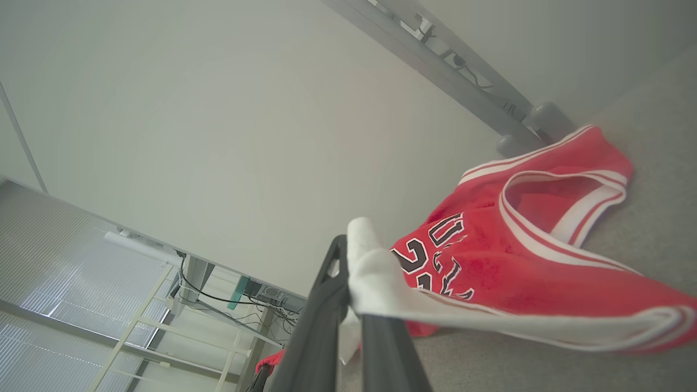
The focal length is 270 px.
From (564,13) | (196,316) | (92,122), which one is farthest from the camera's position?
(196,316)

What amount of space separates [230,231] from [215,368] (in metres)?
1.644

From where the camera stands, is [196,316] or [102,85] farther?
[196,316]

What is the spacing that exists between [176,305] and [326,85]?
1.376m

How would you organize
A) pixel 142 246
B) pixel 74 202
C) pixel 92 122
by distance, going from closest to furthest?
1. pixel 92 122
2. pixel 74 202
3. pixel 142 246

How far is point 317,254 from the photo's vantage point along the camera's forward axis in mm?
853

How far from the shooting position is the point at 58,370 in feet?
5.134

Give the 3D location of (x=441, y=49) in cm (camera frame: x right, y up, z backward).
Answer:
(14.6, 26.4, -41.5)

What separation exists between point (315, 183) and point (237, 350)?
1.842 m

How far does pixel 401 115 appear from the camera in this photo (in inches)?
19.68

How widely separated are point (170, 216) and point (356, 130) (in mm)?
615

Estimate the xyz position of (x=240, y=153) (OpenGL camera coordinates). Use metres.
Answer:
(-0.246, 0.149, -0.619)

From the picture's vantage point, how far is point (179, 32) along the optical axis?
44.1cm

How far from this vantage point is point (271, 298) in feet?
5.173

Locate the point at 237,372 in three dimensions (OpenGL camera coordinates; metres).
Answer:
(-0.815, -1.141, -1.970)

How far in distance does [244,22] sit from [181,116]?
250mm

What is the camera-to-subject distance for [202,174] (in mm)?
670

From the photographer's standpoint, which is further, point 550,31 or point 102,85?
point 102,85

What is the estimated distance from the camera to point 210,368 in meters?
1.877

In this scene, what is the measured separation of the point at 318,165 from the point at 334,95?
0.166 meters

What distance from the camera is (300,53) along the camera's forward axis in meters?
0.455

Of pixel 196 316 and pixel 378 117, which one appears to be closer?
pixel 378 117

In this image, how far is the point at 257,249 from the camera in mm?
869
